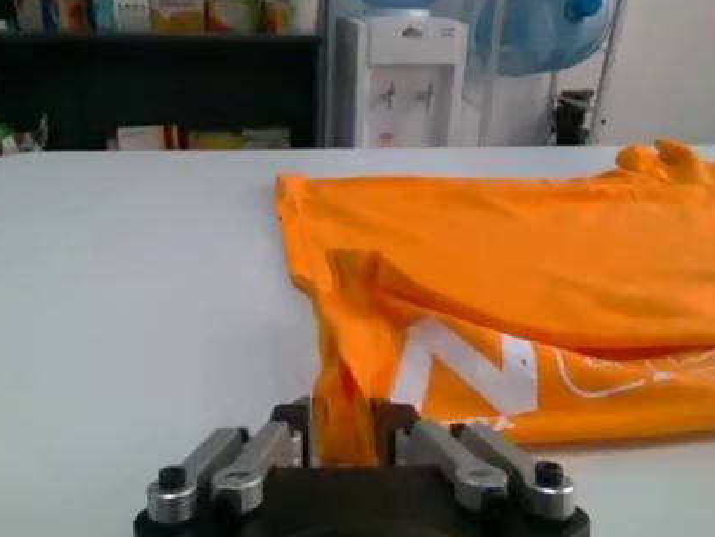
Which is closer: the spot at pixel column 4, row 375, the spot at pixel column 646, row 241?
Looks like the spot at pixel column 4, row 375.
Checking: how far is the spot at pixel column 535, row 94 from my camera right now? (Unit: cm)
Somewhere near 198.6 centimetres.
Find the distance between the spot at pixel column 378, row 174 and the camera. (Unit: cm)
I'd say 54.1 centimetres.
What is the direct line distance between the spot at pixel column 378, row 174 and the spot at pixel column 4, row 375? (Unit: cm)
Just about 37.2 centimetres.
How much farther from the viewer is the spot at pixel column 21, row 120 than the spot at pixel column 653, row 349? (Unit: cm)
My estimate is 139.1 centimetres.
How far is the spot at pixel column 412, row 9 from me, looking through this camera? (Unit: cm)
153.7 centimetres or so.
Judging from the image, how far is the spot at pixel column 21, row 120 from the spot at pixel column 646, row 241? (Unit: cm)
Close to 183.1 centimetres.
